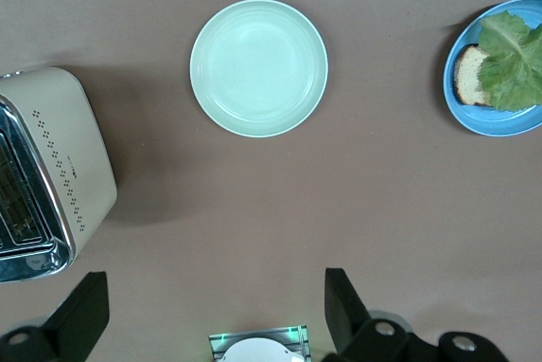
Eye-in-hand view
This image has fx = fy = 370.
Q1. Which half of the photo should I crop off to remove the toaster, left or right?
A1. Left.

Q2. In the camera image, which side of the toaster, left or right, is the one nearer the gripper?
A2. Right.

